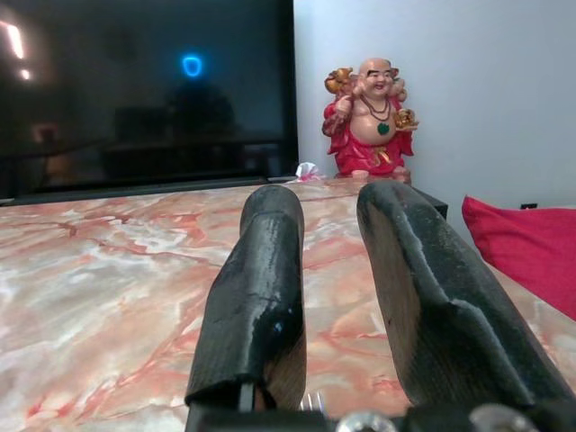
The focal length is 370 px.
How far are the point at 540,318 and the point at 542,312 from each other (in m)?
0.012

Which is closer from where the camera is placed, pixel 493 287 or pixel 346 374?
pixel 493 287

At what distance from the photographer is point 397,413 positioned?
24.5 cm

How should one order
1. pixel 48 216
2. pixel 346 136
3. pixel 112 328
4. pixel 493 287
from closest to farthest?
pixel 493 287
pixel 112 328
pixel 48 216
pixel 346 136

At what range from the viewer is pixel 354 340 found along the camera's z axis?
31.8 cm

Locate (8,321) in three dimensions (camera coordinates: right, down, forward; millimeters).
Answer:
(-287, 115, 368)

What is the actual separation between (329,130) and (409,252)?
1.136 meters

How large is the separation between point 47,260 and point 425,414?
582 mm

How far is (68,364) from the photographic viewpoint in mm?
304

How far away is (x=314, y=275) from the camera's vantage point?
0.432 meters

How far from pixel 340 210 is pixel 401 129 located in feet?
2.232

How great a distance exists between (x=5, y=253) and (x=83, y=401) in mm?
395

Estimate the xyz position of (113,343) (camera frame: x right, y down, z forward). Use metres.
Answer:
(-0.159, 0.122, 0.328)

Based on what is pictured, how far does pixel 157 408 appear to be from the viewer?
25.7 centimetres

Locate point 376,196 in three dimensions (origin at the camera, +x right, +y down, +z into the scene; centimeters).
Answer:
(2.2, -0.3, 8.9)

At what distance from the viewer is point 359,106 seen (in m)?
1.200

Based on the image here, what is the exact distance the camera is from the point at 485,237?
776mm

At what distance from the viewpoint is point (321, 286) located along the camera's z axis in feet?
1.340

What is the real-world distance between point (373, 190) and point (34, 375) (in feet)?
1.103

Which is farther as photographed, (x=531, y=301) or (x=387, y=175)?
(x=387, y=175)

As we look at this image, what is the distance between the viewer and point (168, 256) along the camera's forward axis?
1.635 ft

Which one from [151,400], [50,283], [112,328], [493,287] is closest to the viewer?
[493,287]

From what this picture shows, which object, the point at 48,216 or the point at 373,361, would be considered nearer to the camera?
the point at 373,361
